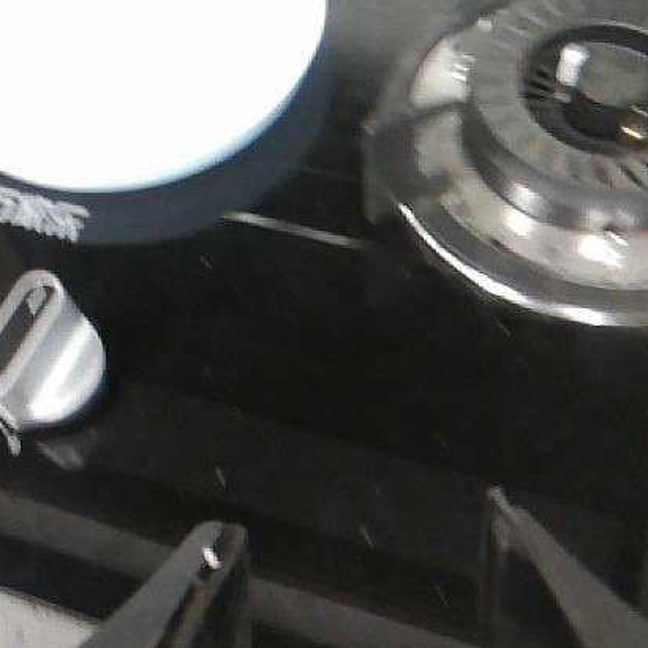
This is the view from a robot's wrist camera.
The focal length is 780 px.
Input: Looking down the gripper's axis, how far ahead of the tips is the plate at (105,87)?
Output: 11 in
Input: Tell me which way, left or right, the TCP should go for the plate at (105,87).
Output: left
